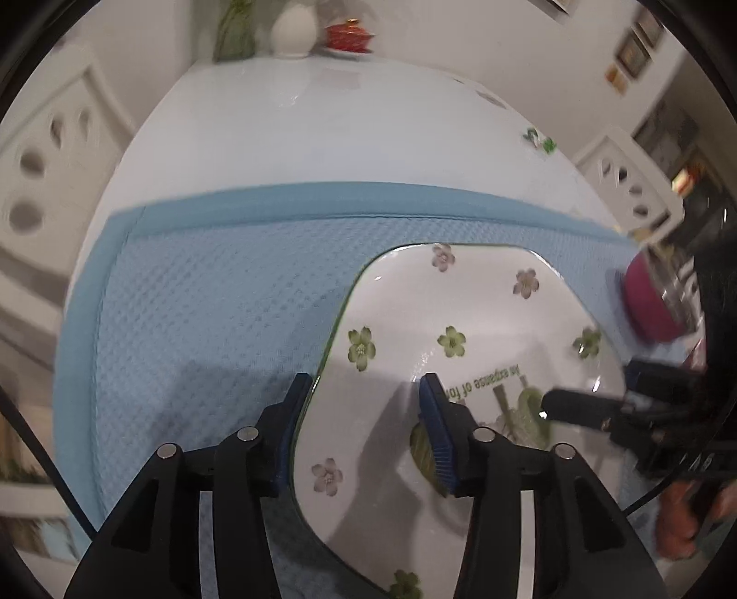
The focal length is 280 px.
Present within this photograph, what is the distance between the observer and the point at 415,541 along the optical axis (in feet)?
0.30

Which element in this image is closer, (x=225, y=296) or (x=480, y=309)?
(x=225, y=296)

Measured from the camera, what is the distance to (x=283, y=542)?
83 millimetres

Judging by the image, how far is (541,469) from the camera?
61mm

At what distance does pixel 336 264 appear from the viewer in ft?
0.49

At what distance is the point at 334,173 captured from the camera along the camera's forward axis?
19.8 centimetres

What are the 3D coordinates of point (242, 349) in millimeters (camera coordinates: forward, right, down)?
(117, -55, 19)

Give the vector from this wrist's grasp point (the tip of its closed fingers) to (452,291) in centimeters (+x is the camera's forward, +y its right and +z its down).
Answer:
(1.0, 4.5, -4.3)

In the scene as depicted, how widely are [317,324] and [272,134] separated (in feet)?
0.65

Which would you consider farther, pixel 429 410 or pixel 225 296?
pixel 225 296

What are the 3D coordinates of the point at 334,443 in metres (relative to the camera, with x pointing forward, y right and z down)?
(0.100, -0.012, 0.052)

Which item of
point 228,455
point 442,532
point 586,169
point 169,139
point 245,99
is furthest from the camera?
point 586,169

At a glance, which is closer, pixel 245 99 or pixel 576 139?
pixel 245 99

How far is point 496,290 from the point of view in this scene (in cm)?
14.8

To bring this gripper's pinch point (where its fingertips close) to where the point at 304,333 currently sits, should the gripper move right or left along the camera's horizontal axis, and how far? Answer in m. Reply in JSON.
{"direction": "left", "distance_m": 0.028}

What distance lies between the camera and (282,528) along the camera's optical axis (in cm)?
8.6

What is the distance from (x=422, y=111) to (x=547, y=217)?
0.732 feet

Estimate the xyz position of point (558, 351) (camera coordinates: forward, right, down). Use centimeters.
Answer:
(14.9, 12.3, 2.8)

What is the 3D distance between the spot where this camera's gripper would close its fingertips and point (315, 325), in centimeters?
3.5

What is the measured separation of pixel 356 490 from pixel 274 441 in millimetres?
46

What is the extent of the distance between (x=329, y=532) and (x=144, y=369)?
0.11 meters

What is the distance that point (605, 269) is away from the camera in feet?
0.77

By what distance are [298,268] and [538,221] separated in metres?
0.23

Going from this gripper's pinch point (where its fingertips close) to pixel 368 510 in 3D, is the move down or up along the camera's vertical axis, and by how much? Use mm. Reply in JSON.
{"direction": "down", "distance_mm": 48}

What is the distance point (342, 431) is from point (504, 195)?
266 millimetres

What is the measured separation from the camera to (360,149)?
0.22 metres

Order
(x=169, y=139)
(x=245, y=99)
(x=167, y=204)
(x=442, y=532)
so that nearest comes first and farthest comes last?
(x=442, y=532) < (x=167, y=204) < (x=169, y=139) < (x=245, y=99)
